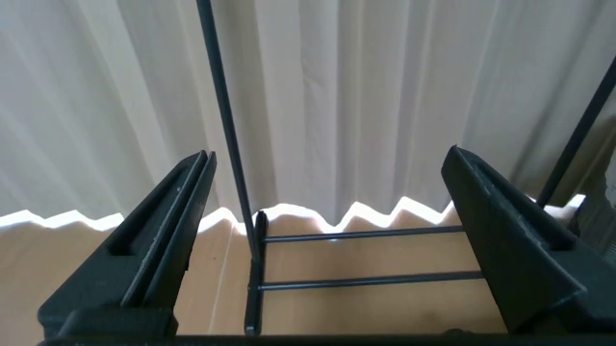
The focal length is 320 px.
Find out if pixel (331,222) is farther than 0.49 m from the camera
Yes.

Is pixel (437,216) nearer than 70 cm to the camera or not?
No.

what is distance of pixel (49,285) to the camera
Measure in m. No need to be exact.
0.92 m.

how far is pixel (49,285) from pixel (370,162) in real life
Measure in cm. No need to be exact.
102 cm.

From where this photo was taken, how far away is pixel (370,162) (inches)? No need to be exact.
36 in.

